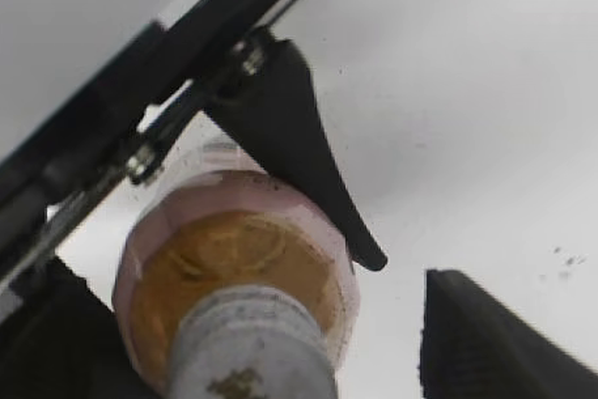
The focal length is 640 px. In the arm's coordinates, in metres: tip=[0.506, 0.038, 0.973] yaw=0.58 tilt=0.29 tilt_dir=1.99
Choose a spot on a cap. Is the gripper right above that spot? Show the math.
Cap: at (251, 391)
Going straight down, the gripper lands at: (261, 322)
Offset right in the picture ~ -0.002 m
Offset up in the picture ~ -0.005 m
Picture right, in the arm's axes = (cos(yaw), sin(yaw)) = (cos(0.58), sin(0.58)) = (0.836, 0.548)
Picture up, in the arm's axes = (-sin(yaw), cos(yaw)) = (-0.548, 0.836)
Move = offset right * picture right + offset up * picture up = -0.002 * (0.836, 0.548) + (-0.005) * (-0.548, 0.836) = (0.001, -0.005) m
Target = tip + move = (0.506, 0.038) + (0.001, -0.005) = (0.507, 0.033) m
Length of the move = sqrt(0.001**2 + (-0.005)**2) = 0.005 m
Lined up (within 0.02 m)? 0.005 < 0.02, so yes
